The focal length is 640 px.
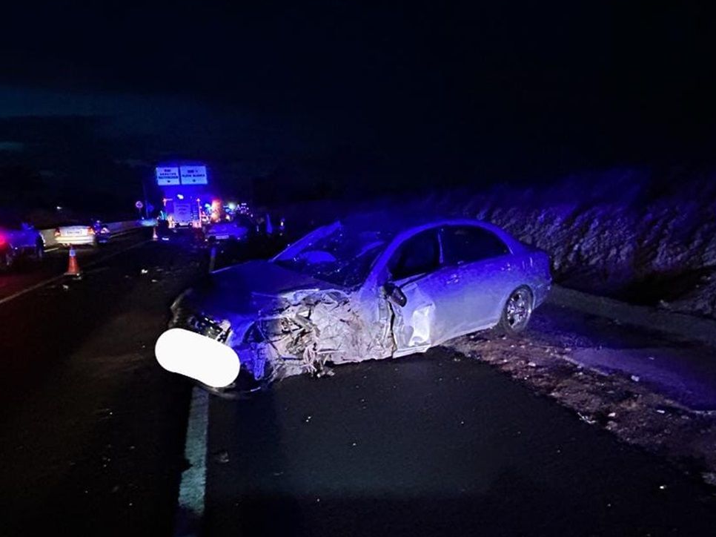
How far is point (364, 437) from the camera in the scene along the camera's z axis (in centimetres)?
508

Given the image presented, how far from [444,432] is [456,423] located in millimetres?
230

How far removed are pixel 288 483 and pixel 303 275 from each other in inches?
112

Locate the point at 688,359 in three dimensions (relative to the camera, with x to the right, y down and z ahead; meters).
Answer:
(3.59, 0.99, 6.93)

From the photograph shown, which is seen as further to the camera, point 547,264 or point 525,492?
point 547,264

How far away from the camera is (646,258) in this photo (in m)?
11.3

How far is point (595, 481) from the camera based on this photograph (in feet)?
13.7

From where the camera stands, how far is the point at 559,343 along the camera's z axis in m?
7.78

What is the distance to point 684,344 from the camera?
7.58 m

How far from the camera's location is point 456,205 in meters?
23.4

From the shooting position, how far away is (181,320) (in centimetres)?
621

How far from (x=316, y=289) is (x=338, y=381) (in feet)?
3.32

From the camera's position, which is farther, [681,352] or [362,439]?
[681,352]

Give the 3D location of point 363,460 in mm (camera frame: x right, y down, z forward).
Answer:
(40, 1398, 4648)

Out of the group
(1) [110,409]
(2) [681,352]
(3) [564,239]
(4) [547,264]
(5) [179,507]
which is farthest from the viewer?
(3) [564,239]

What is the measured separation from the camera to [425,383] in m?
6.48

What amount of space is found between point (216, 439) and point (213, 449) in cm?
22

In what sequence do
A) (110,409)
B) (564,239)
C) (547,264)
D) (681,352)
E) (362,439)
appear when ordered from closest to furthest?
(362,439) → (110,409) → (681,352) → (547,264) → (564,239)

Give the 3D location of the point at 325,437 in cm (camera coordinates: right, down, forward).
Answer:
(-26, 135, 510)

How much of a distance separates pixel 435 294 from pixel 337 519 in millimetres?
3568

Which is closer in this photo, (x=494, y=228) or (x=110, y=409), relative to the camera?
(x=110, y=409)

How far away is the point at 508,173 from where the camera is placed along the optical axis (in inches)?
1209

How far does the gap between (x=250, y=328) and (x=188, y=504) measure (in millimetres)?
2034
